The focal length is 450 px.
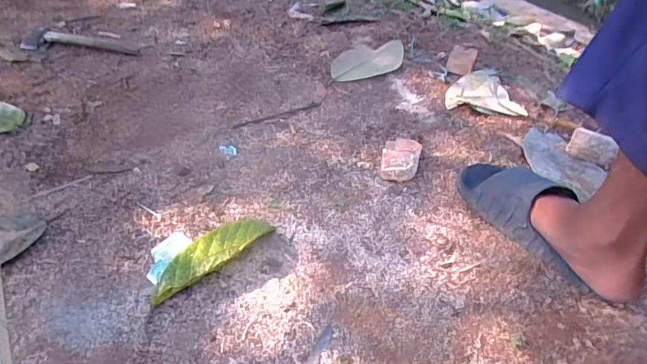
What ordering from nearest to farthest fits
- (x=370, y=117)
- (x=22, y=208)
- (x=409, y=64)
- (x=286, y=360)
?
(x=286, y=360) → (x=22, y=208) → (x=370, y=117) → (x=409, y=64)

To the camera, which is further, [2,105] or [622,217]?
[2,105]

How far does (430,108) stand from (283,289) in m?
0.534

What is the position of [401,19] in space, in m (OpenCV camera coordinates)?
(0.239, -0.496, 1.392)

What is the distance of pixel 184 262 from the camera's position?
58.9cm

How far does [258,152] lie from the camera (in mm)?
769

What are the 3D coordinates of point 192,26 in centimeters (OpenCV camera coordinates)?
(-33.2, -39.4, 115.6)

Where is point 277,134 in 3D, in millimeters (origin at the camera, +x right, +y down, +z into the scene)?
(-83, -86, 821)

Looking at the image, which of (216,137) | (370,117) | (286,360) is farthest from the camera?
(370,117)

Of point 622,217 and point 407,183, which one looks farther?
point 407,183

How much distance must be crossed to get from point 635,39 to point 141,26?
3.403 feet

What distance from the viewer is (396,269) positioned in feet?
1.975

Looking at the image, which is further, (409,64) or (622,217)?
(409,64)

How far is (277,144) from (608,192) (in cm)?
49.8

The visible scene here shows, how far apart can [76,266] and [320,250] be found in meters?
0.316

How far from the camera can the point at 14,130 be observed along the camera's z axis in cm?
78.8

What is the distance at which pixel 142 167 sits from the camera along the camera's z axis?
0.731 metres

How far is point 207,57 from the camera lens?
1029 mm

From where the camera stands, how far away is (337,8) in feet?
4.350

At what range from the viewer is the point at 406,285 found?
22.98 inches

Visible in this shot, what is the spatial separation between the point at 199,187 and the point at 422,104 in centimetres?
49.5

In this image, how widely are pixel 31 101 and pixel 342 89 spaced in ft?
1.998

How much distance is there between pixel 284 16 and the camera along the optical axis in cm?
123.9
